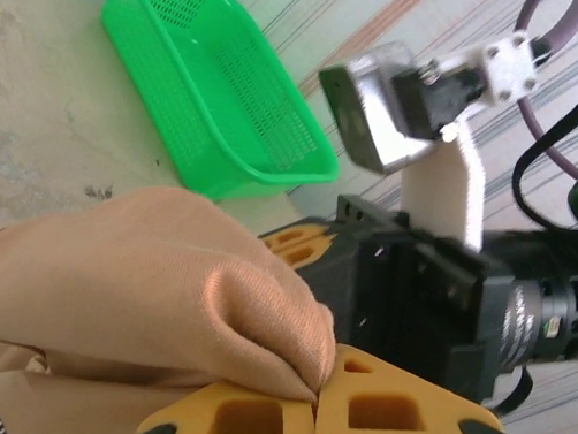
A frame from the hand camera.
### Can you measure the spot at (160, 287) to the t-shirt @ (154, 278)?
Going straight from the spot at (160, 287) to the t-shirt @ (154, 278) covers 0.002 m.

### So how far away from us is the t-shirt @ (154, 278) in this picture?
From where the picture was taken, the t-shirt @ (154, 278) is about 0.076 m away.

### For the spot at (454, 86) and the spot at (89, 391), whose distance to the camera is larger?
Between the spot at (454, 86) and the spot at (89, 391), the more distant from the lens is the spot at (454, 86).

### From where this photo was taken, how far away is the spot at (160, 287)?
Looking through the camera, the spot at (160, 287) is about 0.075 m away.

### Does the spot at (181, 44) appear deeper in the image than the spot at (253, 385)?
yes

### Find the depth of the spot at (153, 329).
The range from the camera to the spot at (153, 329) is 0.075 m.

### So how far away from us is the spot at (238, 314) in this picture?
Measured from the camera, the spot at (238, 314) is 0.074 m away.

